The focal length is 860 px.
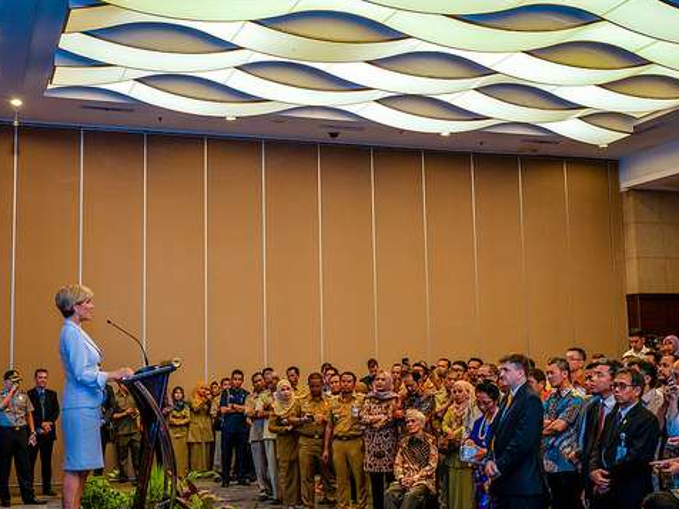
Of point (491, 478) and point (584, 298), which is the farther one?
point (584, 298)

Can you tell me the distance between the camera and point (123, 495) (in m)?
6.40

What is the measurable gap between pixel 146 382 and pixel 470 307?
10.4 metres

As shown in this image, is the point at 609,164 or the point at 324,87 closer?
the point at 324,87

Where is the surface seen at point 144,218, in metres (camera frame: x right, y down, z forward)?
(-3.02, -0.55, 13.33)

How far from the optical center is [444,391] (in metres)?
9.23

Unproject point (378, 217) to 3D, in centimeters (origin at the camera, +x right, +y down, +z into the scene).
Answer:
(67, -63, 1458)

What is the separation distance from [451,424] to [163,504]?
3702mm

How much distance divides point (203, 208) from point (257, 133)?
148 centimetres

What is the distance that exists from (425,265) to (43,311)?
623 centimetres

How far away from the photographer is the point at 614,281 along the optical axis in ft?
51.4

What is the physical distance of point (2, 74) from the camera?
1060 centimetres

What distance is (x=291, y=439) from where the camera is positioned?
9612mm

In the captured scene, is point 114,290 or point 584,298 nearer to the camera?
point 114,290

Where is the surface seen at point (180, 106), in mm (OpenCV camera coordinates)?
(-2171, -2025, 11722)

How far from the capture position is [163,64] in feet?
32.9

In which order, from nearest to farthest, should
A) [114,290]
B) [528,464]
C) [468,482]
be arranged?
1. [528,464]
2. [468,482]
3. [114,290]

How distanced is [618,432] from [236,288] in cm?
879

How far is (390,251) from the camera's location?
1456cm

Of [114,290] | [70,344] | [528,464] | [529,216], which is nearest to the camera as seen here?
[70,344]

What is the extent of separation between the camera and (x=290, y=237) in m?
14.1

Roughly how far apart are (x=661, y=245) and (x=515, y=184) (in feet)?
9.57

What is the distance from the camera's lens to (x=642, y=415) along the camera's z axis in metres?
5.57
